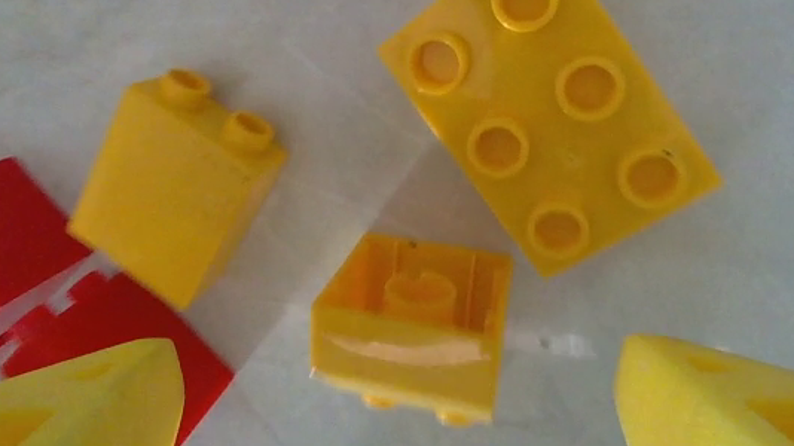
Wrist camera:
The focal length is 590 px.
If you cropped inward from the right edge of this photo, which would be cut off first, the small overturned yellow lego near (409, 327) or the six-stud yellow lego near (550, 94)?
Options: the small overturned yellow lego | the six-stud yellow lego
the six-stud yellow lego

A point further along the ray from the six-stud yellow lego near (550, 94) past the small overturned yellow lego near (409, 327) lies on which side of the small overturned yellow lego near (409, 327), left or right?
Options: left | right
left

